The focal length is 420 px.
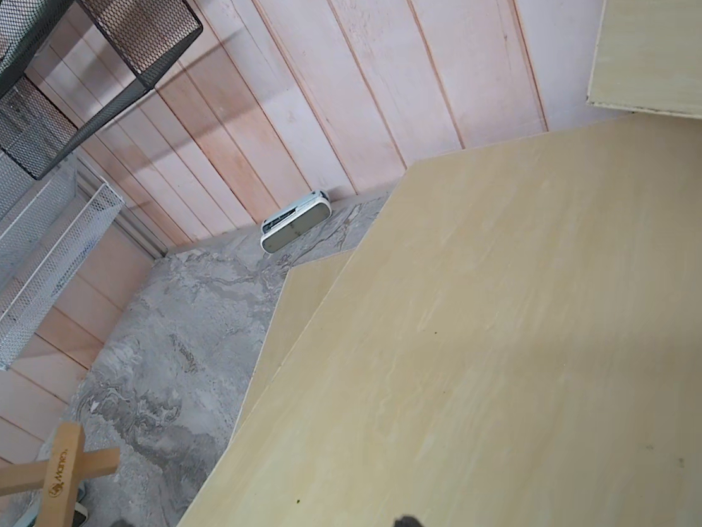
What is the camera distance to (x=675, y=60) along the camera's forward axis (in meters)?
0.336

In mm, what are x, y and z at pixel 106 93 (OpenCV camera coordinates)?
(-359, -232, 581)

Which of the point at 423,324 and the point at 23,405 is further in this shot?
the point at 23,405

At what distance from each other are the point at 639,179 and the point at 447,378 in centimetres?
19.6

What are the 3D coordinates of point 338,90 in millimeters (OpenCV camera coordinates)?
(-21, -185, 514)

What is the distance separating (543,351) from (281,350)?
0.681ft

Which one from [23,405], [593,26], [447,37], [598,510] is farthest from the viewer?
[23,405]

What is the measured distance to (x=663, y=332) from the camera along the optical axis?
0.258 meters

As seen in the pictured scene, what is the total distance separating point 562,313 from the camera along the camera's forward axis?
0.947 feet

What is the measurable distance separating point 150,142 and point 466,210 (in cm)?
51.1

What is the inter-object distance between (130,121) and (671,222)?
661 mm

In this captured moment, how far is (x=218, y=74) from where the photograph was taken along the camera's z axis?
538 millimetres

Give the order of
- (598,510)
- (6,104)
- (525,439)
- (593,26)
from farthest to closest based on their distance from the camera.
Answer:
1. (6,104)
2. (593,26)
3. (525,439)
4. (598,510)

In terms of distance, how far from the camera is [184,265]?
2.441ft

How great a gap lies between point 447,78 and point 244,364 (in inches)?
14.05

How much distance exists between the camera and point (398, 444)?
260mm

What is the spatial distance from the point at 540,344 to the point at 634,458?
2.94 inches

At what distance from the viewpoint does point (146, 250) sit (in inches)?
32.23

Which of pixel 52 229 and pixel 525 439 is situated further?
pixel 52 229

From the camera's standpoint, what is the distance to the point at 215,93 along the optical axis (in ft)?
1.839

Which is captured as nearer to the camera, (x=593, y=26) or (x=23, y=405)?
(x=593, y=26)

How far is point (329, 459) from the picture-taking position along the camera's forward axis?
26.9 centimetres

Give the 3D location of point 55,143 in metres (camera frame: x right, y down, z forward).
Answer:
(-0.468, -0.178, 0.607)
